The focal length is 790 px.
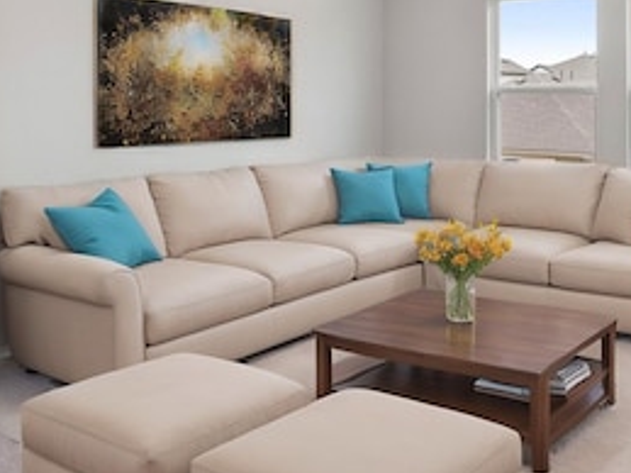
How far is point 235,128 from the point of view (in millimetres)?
5381

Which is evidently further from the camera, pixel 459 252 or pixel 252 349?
pixel 252 349

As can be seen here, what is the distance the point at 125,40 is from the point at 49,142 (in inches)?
29.1

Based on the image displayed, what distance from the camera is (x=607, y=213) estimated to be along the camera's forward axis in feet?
16.0

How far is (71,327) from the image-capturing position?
3764 millimetres

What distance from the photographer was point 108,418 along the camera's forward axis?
2.44m

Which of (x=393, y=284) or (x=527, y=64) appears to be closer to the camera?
(x=393, y=284)

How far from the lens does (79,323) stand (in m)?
3.72

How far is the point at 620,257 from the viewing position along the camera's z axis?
14.5ft

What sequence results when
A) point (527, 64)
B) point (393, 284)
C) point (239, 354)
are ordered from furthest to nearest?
point (527, 64)
point (393, 284)
point (239, 354)

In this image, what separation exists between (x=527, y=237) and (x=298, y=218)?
1494mm

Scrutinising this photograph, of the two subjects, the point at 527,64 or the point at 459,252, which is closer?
the point at 459,252

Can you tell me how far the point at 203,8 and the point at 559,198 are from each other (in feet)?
8.68

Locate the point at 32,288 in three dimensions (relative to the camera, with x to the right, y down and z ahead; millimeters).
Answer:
(-1313, 223, 3934)

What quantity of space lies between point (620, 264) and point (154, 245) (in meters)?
2.53

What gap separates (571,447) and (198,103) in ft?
10.3

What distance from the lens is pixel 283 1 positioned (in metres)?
5.64

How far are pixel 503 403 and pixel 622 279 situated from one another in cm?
147

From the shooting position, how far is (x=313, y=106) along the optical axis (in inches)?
237

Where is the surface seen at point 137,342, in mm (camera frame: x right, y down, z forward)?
(-745, 432, 3564)

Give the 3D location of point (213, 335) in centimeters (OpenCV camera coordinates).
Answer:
(-47, 44, 390)

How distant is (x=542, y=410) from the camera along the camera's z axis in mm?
2895

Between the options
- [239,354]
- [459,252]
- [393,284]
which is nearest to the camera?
[459,252]
